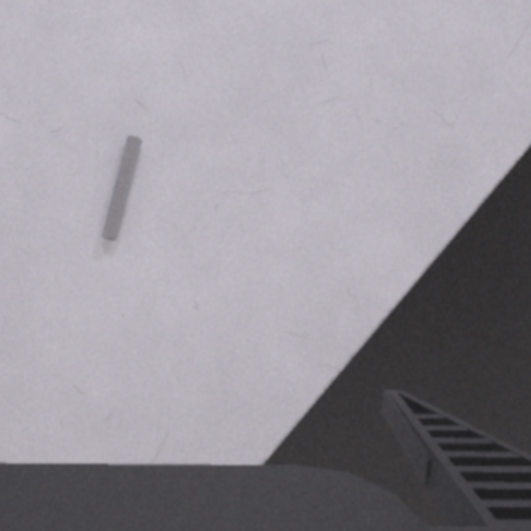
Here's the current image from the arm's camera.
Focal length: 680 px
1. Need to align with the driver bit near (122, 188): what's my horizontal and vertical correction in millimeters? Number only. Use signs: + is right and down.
-28, -15
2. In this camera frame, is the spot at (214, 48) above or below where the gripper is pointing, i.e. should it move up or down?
up
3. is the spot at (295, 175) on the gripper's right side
yes
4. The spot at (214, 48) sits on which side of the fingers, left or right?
right
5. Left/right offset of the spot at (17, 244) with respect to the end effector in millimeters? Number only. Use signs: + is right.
-84
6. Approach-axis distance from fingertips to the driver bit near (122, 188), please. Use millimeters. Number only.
231
